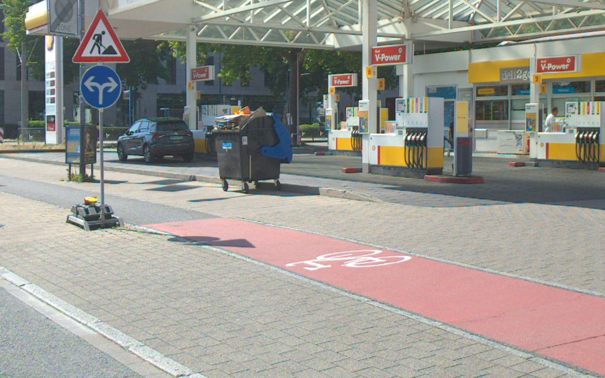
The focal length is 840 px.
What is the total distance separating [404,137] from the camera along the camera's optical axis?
852 inches

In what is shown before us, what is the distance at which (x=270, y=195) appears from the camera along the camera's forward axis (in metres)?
15.9

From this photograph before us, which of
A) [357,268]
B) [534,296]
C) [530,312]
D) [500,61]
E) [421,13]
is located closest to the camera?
[530,312]

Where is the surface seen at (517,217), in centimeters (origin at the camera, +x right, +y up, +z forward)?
(305, -38, 1201)

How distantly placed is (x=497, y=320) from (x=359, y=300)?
1.29 meters

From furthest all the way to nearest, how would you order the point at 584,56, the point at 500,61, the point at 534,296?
the point at 500,61
the point at 584,56
the point at 534,296

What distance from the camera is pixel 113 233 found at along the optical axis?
11.6m

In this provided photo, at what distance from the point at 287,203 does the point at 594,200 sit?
5.54 metres

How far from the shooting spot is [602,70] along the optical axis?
100.0ft

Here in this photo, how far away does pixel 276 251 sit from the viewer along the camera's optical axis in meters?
9.78

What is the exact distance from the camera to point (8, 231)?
12.0 m

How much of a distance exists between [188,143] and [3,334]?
76.5 ft

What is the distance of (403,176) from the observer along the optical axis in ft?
71.1

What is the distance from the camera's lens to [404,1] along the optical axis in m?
35.8

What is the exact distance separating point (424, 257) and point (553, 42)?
2536 cm

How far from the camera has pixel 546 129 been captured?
28.2 metres

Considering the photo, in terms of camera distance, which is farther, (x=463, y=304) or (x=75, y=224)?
(x=75, y=224)

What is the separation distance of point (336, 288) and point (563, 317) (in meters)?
2.08

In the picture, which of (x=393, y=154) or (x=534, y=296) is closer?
(x=534, y=296)

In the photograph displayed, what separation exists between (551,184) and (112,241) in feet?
39.4

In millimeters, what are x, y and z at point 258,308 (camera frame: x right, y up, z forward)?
(-374, -961, 7128)

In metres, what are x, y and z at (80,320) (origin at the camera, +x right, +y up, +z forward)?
(-1.83, -1.03, 6.94)

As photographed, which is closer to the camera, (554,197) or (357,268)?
(357,268)
